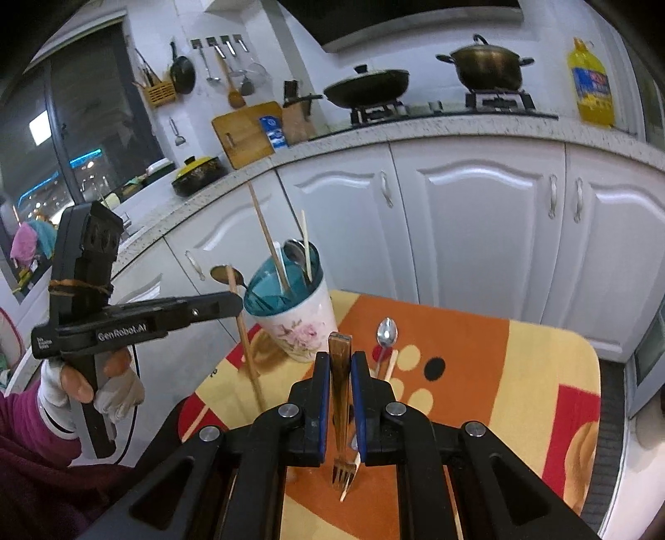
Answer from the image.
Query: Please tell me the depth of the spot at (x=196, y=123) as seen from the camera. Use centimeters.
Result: Roughly 92.9 cm
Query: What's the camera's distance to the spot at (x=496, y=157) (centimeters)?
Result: Roughly 42.7 cm
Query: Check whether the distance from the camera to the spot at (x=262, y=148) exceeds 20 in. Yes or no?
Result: Yes
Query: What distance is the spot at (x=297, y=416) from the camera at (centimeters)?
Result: Roughly 7.6 cm
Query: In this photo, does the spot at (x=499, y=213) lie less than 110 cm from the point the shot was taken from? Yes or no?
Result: Yes
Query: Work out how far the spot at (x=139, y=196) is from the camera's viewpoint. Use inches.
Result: Roughly 34.1 in
